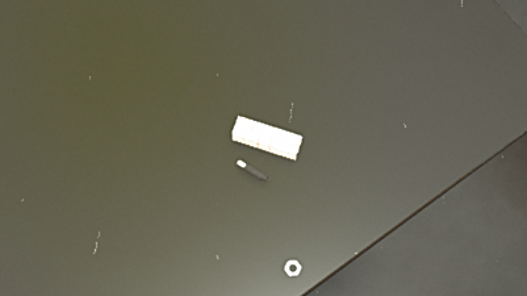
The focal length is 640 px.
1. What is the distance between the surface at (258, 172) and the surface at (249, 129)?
5.4cm
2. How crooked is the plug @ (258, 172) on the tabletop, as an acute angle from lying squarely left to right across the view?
32 degrees
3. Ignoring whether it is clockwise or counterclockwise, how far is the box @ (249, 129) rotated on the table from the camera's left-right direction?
19 degrees
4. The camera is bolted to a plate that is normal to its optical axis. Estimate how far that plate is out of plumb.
69 degrees
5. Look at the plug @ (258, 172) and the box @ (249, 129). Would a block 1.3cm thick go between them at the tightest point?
yes
